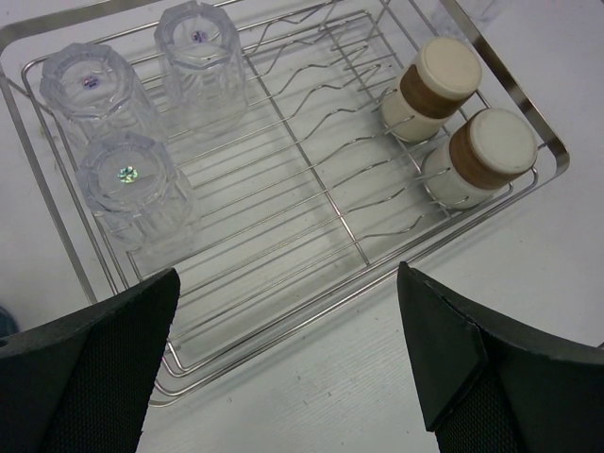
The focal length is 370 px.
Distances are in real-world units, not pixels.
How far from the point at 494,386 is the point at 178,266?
32.1cm

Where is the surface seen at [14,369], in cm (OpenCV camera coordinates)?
(-5.2, 2.5, 6.5)

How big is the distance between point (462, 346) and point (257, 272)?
289 mm

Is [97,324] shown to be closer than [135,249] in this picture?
Yes

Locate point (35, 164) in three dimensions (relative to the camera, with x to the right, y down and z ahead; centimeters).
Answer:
(-25.3, -6.0, 33.8)

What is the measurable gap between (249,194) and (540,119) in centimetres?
28.8

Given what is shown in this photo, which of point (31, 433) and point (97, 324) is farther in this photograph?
point (97, 324)

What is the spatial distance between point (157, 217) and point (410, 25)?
417mm

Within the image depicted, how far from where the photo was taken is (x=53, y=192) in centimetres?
35.5

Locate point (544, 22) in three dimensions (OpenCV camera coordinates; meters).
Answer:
(0.348, -0.305, 0.535)

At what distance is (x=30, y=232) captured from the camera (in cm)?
34.1

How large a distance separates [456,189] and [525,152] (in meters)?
0.07

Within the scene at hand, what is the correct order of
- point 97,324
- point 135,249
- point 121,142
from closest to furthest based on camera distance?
point 97,324
point 121,142
point 135,249

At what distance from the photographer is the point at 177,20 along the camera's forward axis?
0.29 m

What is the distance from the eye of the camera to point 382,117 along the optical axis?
0.41m

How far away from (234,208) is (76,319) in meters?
0.29

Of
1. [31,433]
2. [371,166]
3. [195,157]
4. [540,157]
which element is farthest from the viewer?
[540,157]

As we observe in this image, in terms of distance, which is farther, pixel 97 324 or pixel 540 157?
pixel 540 157

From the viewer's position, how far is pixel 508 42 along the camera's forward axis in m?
0.51

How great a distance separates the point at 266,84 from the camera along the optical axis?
0.42m

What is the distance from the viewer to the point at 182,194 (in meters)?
0.28

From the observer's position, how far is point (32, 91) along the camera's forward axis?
38.0 centimetres

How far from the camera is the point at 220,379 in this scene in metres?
0.33
